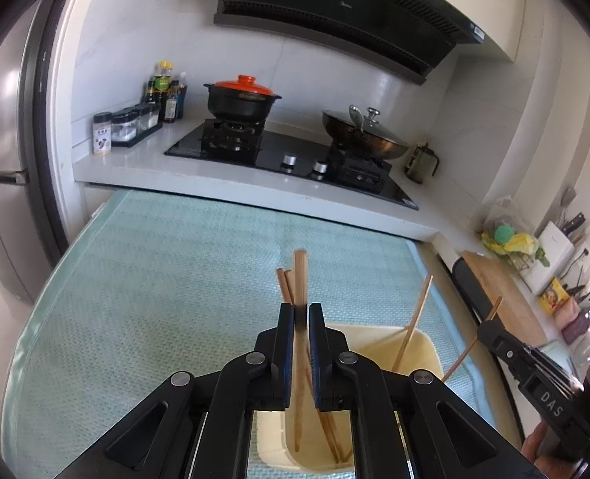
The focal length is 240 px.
The point at (x=397, y=351) and the point at (x=360, y=226) differ in depth, and the closer of them is the point at (x=397, y=351).
Measured from the camera, the point at (x=371, y=283) is 18 in away.
Between the point at (x=434, y=178) and the point at (x=255, y=240), the nearer to the camera turns out to be the point at (x=255, y=240).
Of the pair the point at (x=416, y=284) and the point at (x=174, y=296), the one farther out is the point at (x=416, y=284).
The point at (x=397, y=351) and the point at (x=371, y=283) are 10 in apart.
Measured in 3D, the distance from the point at (x=174, y=296) to the point at (x=434, y=178) is 42 in.
